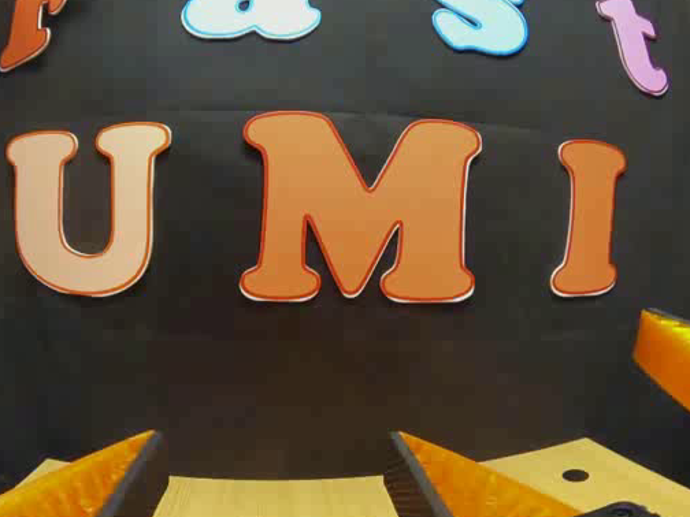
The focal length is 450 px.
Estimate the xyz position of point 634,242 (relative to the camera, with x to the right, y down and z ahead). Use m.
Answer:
(0.605, -0.033, 0.762)

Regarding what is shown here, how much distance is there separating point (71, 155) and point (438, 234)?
62.2cm

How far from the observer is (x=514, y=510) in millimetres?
93

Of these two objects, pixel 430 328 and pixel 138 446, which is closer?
pixel 138 446

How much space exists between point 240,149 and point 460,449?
0.717 metres

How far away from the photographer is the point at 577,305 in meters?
0.754

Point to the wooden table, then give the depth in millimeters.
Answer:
[237,504], 620 millimeters

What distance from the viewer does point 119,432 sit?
0.656 meters

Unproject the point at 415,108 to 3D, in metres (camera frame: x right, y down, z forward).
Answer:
(0.124, -0.280, 0.685)

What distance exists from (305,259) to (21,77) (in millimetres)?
653

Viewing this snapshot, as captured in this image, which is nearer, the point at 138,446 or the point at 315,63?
the point at 138,446

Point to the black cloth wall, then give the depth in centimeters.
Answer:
(292, 365), 68.9 centimeters

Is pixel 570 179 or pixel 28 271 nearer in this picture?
pixel 28 271

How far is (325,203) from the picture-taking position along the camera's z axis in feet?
2.166

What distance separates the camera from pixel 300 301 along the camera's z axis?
2.226 ft

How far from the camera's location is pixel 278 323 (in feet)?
2.228

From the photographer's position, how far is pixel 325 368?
697mm

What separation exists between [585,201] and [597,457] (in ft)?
1.915

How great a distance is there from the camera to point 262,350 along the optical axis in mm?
679
